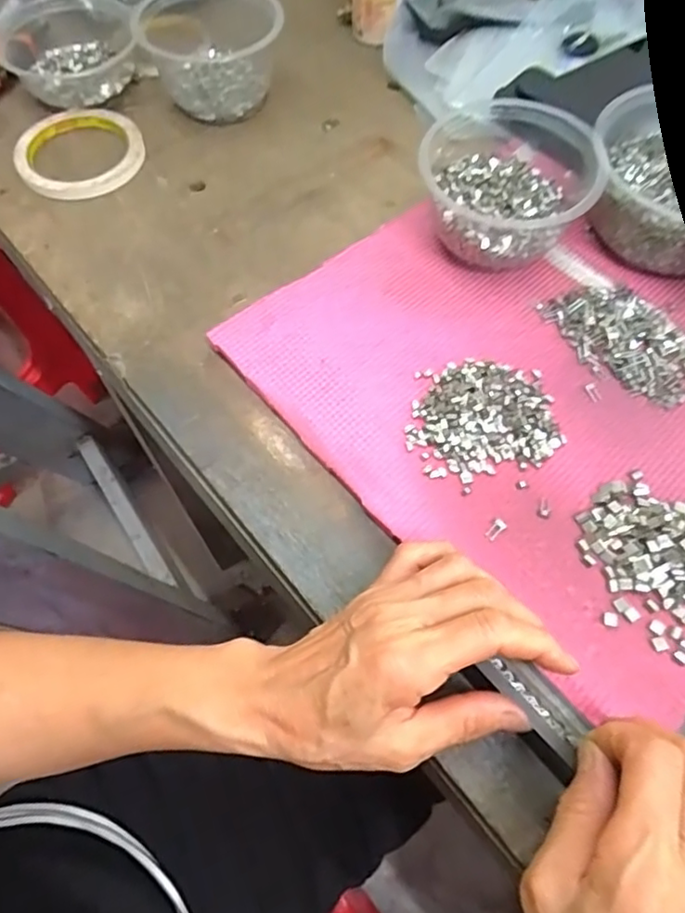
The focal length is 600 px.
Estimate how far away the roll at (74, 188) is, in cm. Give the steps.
Opposite edges: (13, 154), (145, 154)
True span ~ 10.6 cm
Span in the image = 145 - 13 = 132 px
Distance = focal length * true span / span in the image = 600 * 10.6 / 132 = 48.2 cm
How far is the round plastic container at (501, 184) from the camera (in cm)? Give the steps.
Opposite edges: (418, 165), (608, 165)
True span ~ 13.1 cm
Span in the image = 608 - 418 = 190 px
Distance = focal length * true span / span in the image = 600 * 13.1 / 190 = 41.4 cm
